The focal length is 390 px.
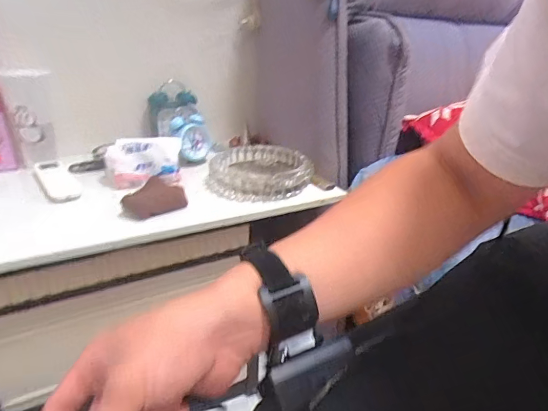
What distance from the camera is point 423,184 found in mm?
314

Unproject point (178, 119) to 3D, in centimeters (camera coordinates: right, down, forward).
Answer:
(-18.3, -16.6, 75.8)

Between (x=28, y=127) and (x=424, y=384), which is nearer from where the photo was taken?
(x=424, y=384)

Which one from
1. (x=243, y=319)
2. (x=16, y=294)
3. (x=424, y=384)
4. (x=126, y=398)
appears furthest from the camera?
(x=16, y=294)

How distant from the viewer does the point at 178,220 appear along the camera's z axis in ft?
1.95

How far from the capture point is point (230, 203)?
65.5cm

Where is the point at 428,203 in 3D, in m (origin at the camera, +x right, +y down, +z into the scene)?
(0.121, -0.002, 0.306)

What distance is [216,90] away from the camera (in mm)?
989

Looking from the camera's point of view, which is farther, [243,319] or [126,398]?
[243,319]

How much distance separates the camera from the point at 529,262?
44.0 cm

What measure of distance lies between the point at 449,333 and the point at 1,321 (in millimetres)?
599

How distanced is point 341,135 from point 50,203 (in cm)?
52.2

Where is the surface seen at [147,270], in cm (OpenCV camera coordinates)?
(-20.6, 10.6, 63.7)

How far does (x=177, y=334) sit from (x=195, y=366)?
0.073 feet

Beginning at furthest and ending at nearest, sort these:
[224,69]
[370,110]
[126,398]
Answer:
1. [224,69]
2. [370,110]
3. [126,398]

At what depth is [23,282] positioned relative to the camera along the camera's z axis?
1.804 ft

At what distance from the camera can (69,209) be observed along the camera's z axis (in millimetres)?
619

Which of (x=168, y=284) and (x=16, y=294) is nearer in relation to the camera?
(x=16, y=294)

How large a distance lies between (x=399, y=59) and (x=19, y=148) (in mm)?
719

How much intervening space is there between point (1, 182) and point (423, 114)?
76.7cm

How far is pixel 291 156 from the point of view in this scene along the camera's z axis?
76.9cm

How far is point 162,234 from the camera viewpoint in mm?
578

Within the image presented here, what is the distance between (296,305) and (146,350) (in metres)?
0.10
